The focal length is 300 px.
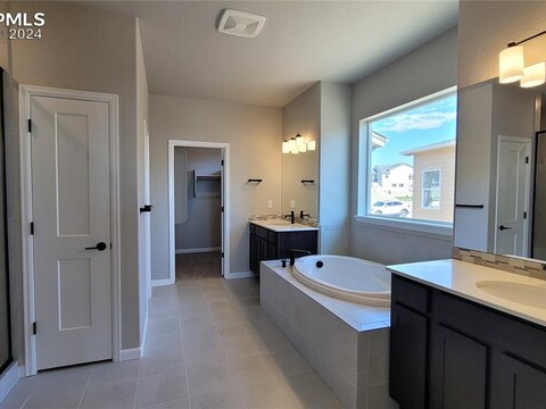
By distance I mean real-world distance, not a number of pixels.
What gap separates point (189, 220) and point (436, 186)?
16.4ft

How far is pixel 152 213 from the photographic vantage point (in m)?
4.17

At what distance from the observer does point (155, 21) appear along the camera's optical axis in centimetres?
236

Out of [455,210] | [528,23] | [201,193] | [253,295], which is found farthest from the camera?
[201,193]

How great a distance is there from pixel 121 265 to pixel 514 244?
2.62m

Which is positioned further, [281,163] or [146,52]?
[281,163]

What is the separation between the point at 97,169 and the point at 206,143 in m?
2.33

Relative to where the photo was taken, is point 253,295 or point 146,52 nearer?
point 146,52

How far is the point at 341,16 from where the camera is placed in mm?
2335

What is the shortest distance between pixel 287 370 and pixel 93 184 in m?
2.00

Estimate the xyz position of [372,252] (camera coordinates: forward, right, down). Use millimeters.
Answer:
(3537, 1173, 573)

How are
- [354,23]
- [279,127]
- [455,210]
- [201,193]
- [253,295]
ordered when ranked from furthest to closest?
[201,193]
[279,127]
[253,295]
[354,23]
[455,210]

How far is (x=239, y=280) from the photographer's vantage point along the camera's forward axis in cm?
449

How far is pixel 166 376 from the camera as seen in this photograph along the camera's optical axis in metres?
2.12

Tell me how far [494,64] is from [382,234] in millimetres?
1972

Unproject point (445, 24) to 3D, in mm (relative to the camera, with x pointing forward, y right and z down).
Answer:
(2463, 1408, -1476)

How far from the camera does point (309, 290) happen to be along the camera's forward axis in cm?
251

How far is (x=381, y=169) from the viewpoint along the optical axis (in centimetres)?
359

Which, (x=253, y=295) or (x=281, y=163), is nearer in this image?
(x=253, y=295)

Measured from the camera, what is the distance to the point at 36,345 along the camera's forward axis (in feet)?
6.90

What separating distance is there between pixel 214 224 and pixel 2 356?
188 inches

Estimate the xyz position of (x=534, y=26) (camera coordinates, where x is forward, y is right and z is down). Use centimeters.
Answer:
(162, 139, -95)

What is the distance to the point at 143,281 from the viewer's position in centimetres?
275
